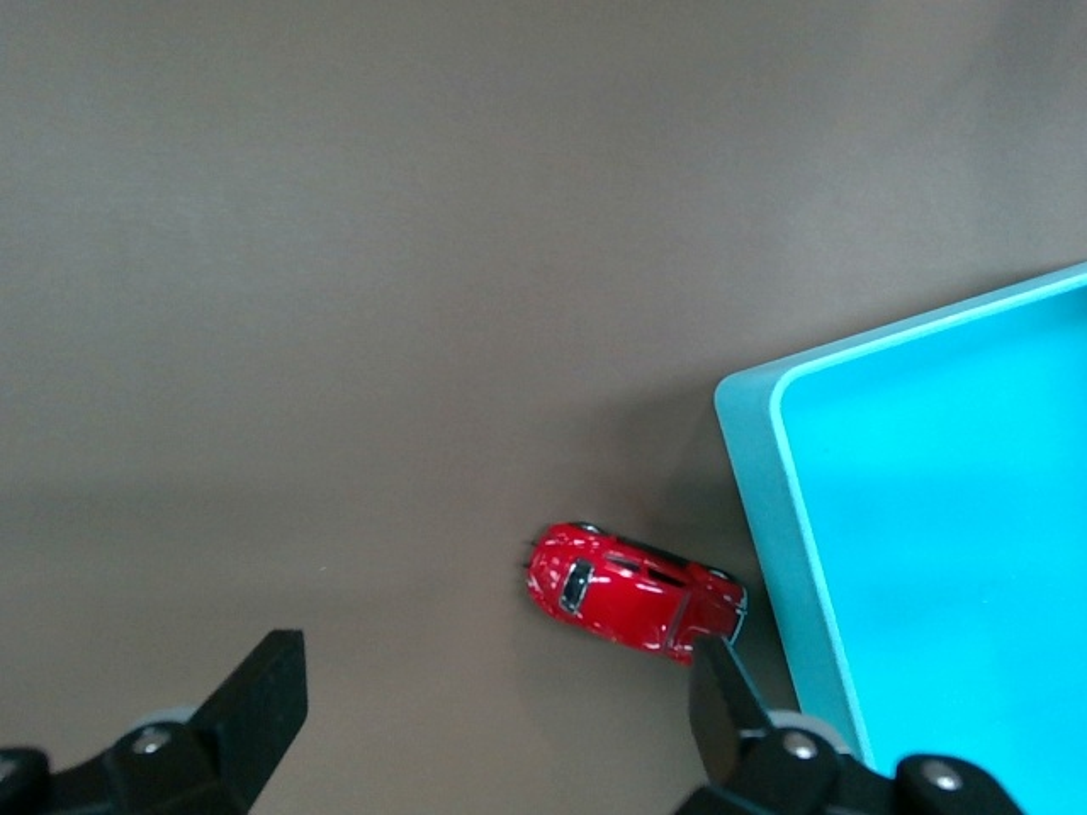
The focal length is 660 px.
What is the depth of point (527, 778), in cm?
34.4
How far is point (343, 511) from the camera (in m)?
0.324
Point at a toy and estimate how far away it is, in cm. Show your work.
Pixel: (630, 591)
Endpoints: (529, 558), (737, 631)
Apparent size = √((737 − 529)² + (631 − 558)²) = 220 px
Physical size ≈ 10.8 cm
Depth = focal length × physical size / apparent size = 660 × 10.8 / 220 = 32.4 cm
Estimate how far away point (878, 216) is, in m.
0.325
